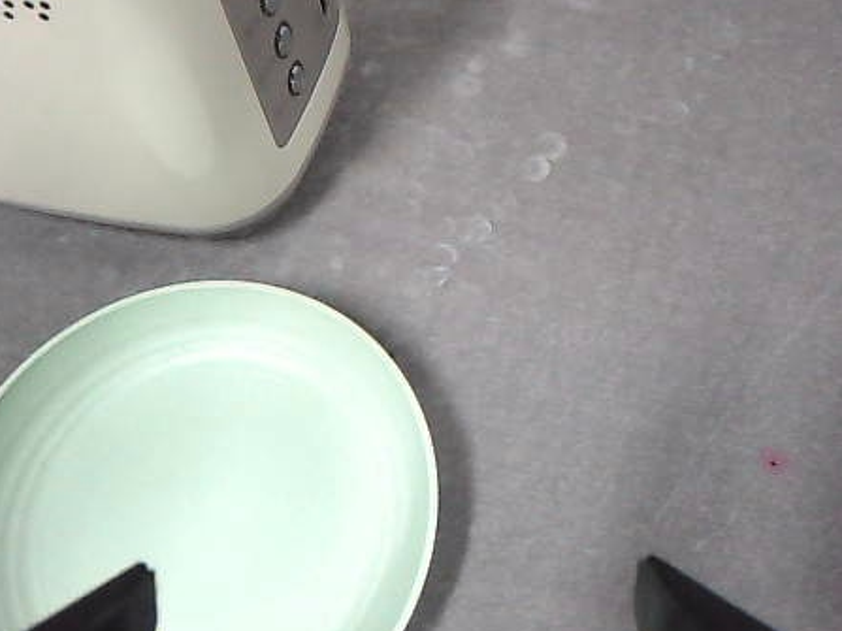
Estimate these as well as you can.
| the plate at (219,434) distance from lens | 362 millimeters. |
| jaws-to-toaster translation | Left: 95 millimeters; up: 63 millimeters; forward: 219 millimeters. |
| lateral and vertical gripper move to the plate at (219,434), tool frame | Left: 76 millimeters; down: 79 millimeters. |
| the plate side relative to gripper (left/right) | Left. |
